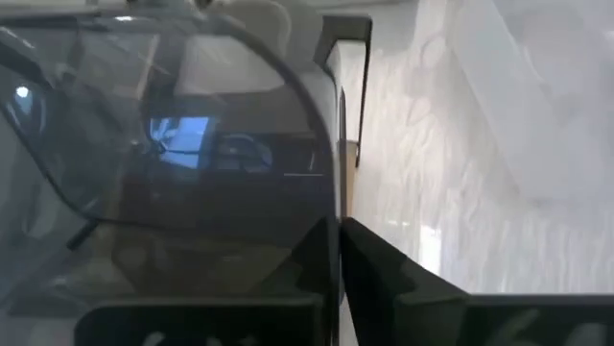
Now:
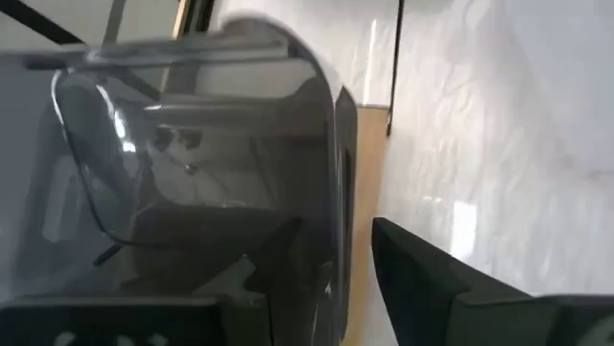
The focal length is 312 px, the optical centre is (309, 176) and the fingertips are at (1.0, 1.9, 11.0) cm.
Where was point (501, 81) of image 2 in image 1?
[456, 116]
